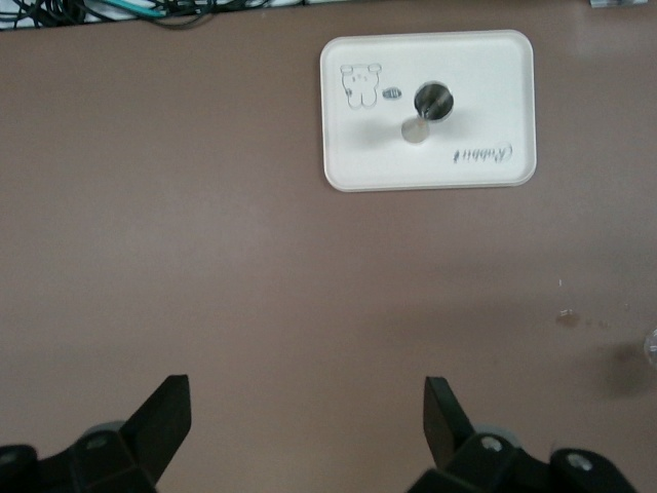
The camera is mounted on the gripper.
For this image, determine the depth of the spot at pixel [321, 463].
60.0 cm
The spot at pixel [329, 316] — depth?
59.4 cm
Which is the more faraway one, the spot at pixel [585, 69] or the spot at pixel [21, 473]?
The spot at pixel [585, 69]
